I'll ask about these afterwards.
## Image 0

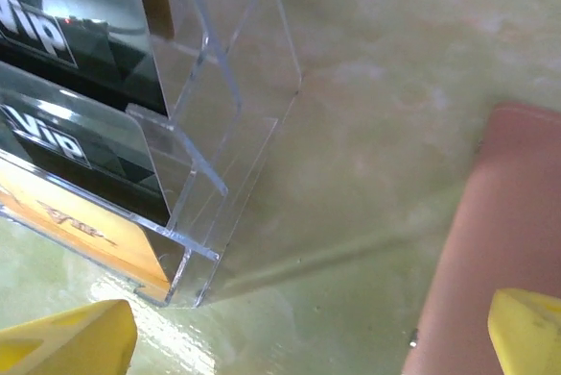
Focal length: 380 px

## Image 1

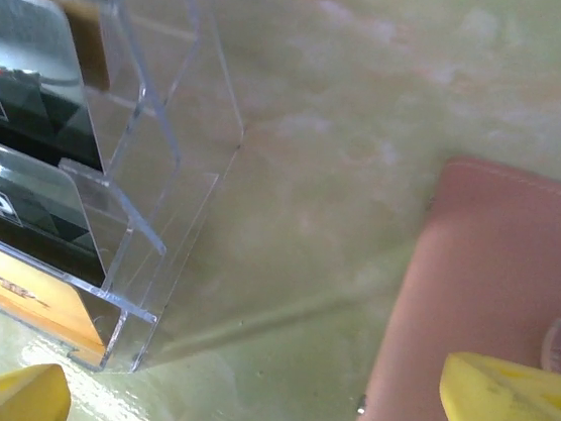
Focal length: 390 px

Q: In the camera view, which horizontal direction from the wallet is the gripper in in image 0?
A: Left.
